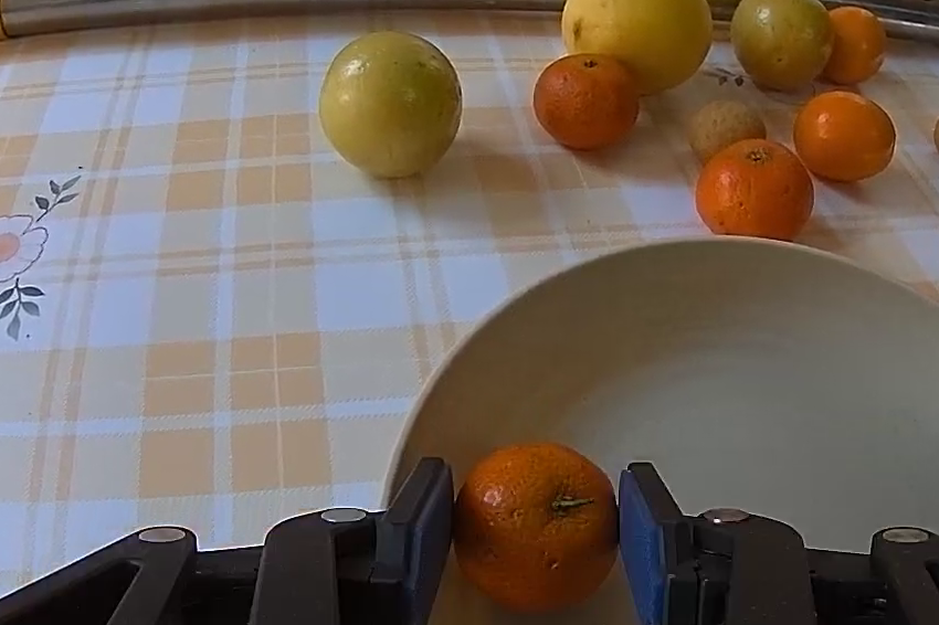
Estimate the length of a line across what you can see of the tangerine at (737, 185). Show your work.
Physical span ≈ 3.9 cm
Endpoints: (697, 182), (813, 193)
Apparent span = √((813 − 697)² + (193 − 182)²) = 117 px
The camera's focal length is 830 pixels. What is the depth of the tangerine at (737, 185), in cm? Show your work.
Distance = focal length × physical span / apparent span = 830 × 3.9 / 117 = 27.7 cm
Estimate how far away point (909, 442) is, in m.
0.215
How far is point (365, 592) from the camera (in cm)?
9.9
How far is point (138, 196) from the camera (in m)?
0.251
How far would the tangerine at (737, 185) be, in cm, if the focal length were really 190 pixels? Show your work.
Distance = focal length × physical span / apparent span = 190 × 3.9 / 117 = 6.3 cm
